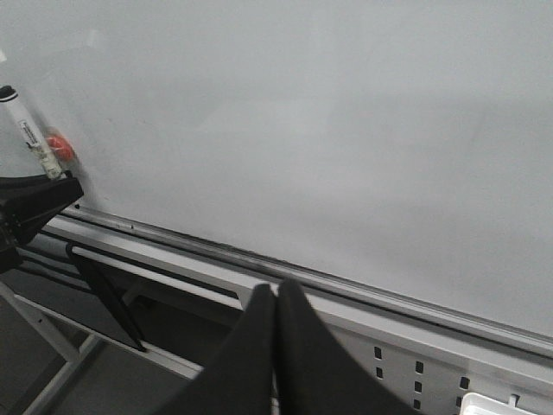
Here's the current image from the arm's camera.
> I need the offset from my fingertips to the black cap near column 9, row 94 along my own left/right, up/down and forward/back axes. [mm] Answer in a sentence.
Relative to the jaws and in their own frame, the black cap near column 9, row 94 is 235 millimeters left, 24 millimeters up and 289 millimeters forward.
